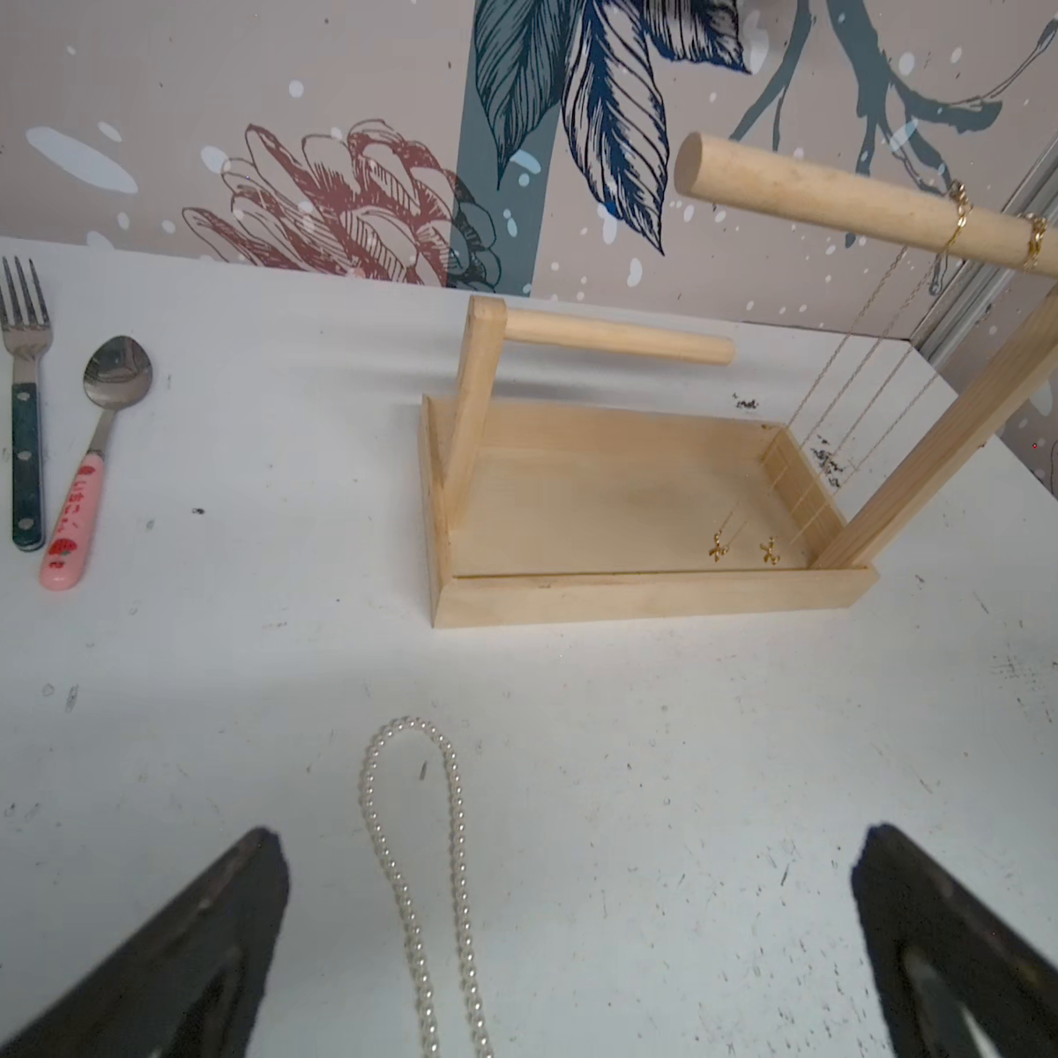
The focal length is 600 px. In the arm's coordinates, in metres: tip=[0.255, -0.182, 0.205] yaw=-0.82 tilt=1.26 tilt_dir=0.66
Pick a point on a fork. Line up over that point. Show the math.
Fork: pixel (23, 366)
Where the gripper would land: (425, 1021)
Error right in the picture ≈ -0.294 m
Error up in the picture ≈ 0.286 m
Picture right, in the arm's axes = (cos(yaw), sin(yaw)) = (cos(-0.82), sin(-0.82)) = (0.682, -0.731)
Picture up, in the arm's axes = (-sin(yaw), cos(yaw)) = (0.731, 0.682)
Move = error right * picture right + error up * picture up = -0.294 * (0.682, -0.731) + 0.286 * (0.731, 0.682) = (0.009, 0.410) m
Goal = tip + move = (0.255, -0.182) + (0.009, 0.410) = (0.264, 0.228) m
Length of the move = sqrt(0.009^2 + 0.410^2) = 0.410 m
Lined up already (within 0.02 m)? 0.410 >= 0.02, so no
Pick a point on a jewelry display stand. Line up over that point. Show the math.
Jewelry display stand: pixel (642, 595)
Where the gripper would land: (425, 1021)
Error right in the picture ≈ 0.095 m
Error up in the picture ≈ 0.189 m
Picture right, in the arm's axes = (cos(yaw), sin(yaw)) = (cos(-0.82), sin(-0.82)) = (0.682, -0.731)
Picture up, in the arm's axes = (-sin(yaw), cos(yaw)) = (0.731, 0.682)
Move = error right * picture right + error up * picture up = 0.095 * (0.682, -0.731) + 0.189 * (0.731, 0.682) = (0.203, 0.059) m
Goal = tip + move = (0.255, -0.182) + (0.203, 0.059) = (0.458, -0.123) m
Length of the move = sqrt(0.203^2 + 0.059^2) = 0.211 m
Lined up already (within 0.02 m)? 0.211 >= 0.02, so no
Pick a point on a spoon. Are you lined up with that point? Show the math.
Spoon: pixel (114, 384)
Where the gripper would land: (425, 1021)
Error right in the picture ≈ -0.240 m
Error up in the picture ≈ 0.281 m
Picture right, in the arm's axes = (cos(yaw), sin(yaw)) = (cos(-0.82), sin(-0.82)) = (0.682, -0.731)
Picture up, in the arm's axes = (-sin(yaw), cos(yaw)) = (0.731, 0.682)
Move = error right * picture right + error up * picture up = -0.240 * (0.682, -0.731) + 0.281 * (0.731, 0.682) = (0.042, 0.367) m
Goal = tip + move = (0.255, -0.182) + (0.042, 0.367) = (0.297, 0.185) m
Length of the move = sqrt(0.042^2 + 0.367^2) = 0.369 m
Lined up (within 0.02 m)? 0.369 >= 0.02, so no
